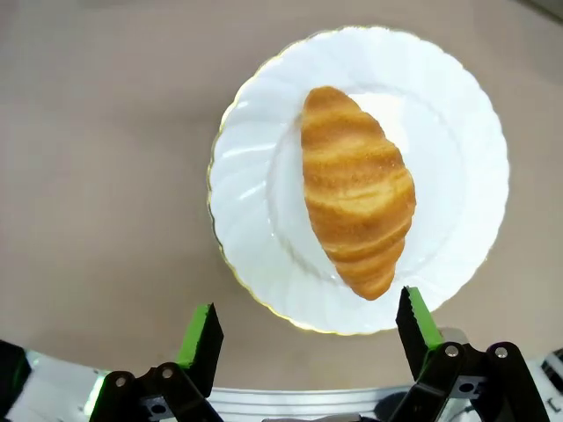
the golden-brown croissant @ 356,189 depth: 17.3 cm
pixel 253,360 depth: 26.6 cm
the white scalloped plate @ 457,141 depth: 20.2 cm
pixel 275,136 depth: 19.7 cm
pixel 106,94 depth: 19.4 cm
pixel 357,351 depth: 26.8 cm
